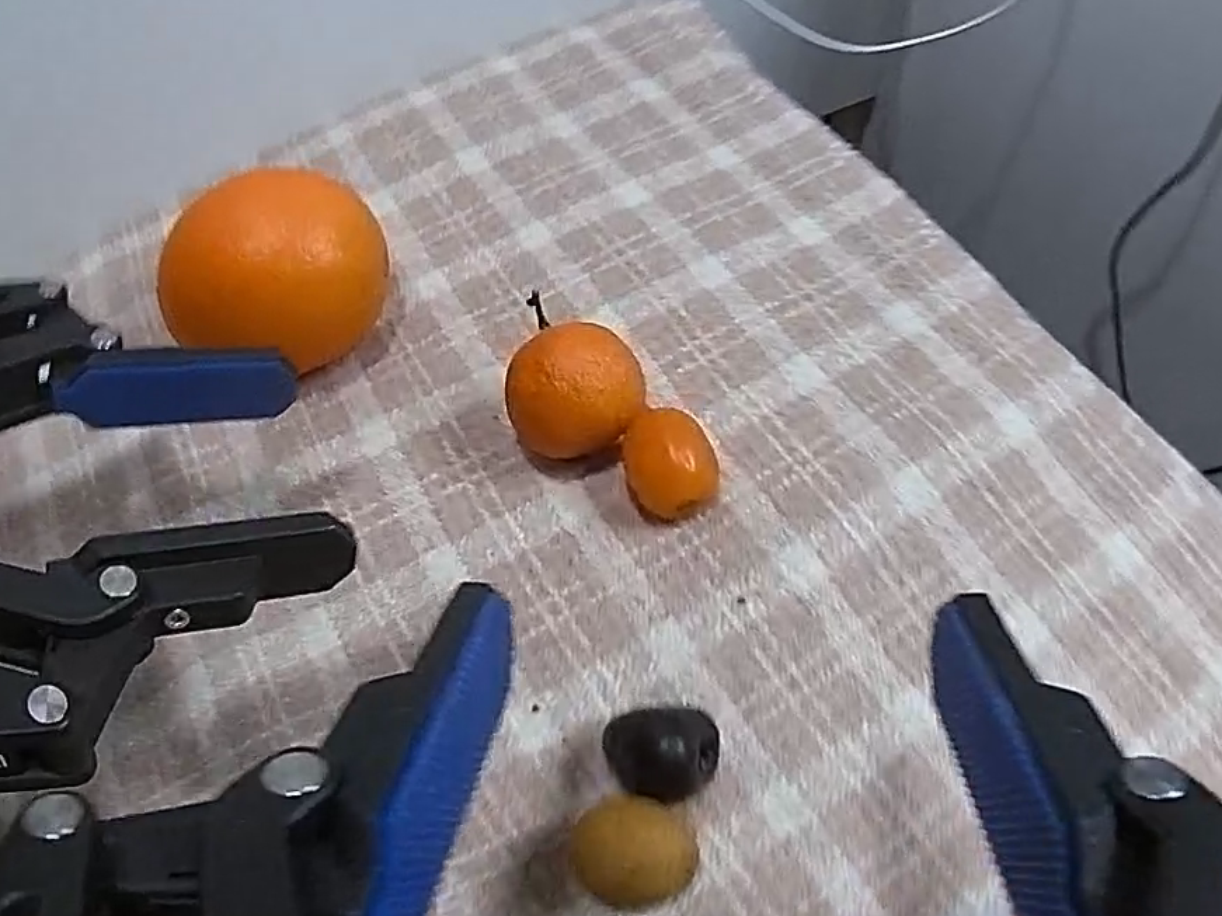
from the camera's view, the big orange at pixel column 271, row 265 is, relative to the brown kiwi-like fruit at pixel column 633, row 852, on the left.
To place the big orange at pixel column 271, row 265 at the dark plum, the robot would have to move it horizontally to the right in the image.
In this photo, the way the smaller mandarin must go, left or right, to reach the big orange at pixel column 271, row 265 is left.
In this shot, the vertical image direction of the big orange at pixel column 271, row 265 with respect to the dark plum is up.
In image terms, the vertical direction the smaller mandarin must move to reach the brown kiwi-like fruit at pixel column 633, row 852 is down.
